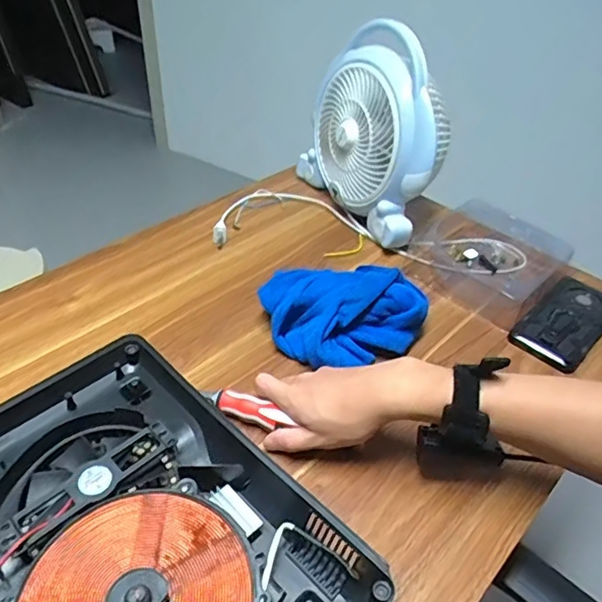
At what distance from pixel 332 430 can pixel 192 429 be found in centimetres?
12.8

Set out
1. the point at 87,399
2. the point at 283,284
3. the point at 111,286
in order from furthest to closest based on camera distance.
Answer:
the point at 111,286
the point at 283,284
the point at 87,399

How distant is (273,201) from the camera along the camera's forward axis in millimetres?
871

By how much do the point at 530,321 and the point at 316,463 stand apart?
0.319m

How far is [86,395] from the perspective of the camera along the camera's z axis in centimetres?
51.3

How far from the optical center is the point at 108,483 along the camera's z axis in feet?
1.384

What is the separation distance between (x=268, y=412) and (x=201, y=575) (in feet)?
0.545

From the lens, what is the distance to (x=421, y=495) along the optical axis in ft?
1.586

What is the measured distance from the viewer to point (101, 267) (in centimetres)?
70.9

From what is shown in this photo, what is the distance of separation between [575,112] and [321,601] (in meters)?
0.464

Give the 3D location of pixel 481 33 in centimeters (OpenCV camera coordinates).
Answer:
(28.2, -41.8, 83.7)

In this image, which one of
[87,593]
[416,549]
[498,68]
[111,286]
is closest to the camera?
[87,593]

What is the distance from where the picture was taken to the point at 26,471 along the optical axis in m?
0.444

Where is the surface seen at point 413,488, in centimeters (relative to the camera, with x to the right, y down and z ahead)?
(10.2, 17.1, 48.9)

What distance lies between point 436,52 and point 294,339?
76.2 cm

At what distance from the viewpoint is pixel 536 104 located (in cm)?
58.4

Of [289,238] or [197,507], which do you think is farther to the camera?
[289,238]

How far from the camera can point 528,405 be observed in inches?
15.94

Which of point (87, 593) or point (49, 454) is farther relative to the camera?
point (49, 454)

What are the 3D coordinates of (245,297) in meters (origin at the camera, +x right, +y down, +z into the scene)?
(-0.072, -0.005, 0.697)

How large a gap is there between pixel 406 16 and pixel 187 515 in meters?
1.089

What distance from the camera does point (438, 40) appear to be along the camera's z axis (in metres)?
1.011

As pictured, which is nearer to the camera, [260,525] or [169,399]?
[260,525]
